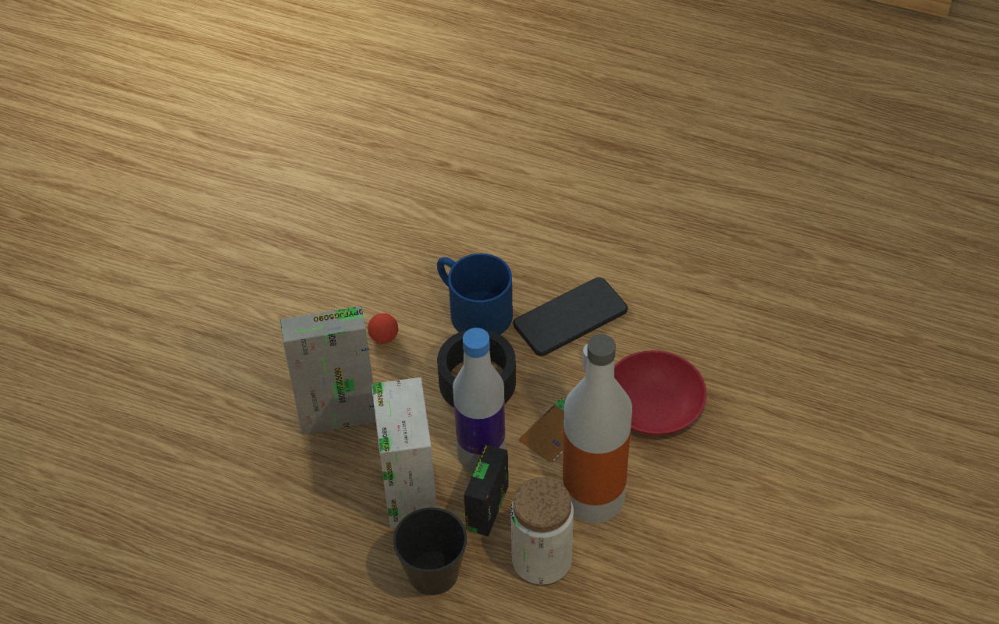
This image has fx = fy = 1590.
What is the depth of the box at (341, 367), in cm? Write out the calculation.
True size ≈ 9.5 cm
Opposite edges: (290, 377), (370, 363)
Apparent size = √((370 − 290)² + (377 − 363)²) = 81 px
Distance = focal length × true size / apparent size = 1590 × 9.5 / 81 = 186.5 cm
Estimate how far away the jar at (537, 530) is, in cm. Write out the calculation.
True size ≈ 6.8 cm
Opposite edges: (511, 530), (572, 530)
Apparent size = 572 − 511 = 61 px
Distance = focal length × true size / apparent size = 1590 × 6.8 / 61 = 177.2 cm
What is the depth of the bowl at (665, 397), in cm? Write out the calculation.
True size ≈ 11.2 cm
Opposite edges: (650, 350), (676, 431)
Apparent size = √((676 − 650)² + (431 − 350)²) = 85 px
Distance = focal length × true size / apparent size = 1590 × 11.2 / 85 = 209.5 cm
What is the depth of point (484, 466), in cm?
186.3
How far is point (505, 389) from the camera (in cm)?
199.3
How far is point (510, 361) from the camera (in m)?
1.998
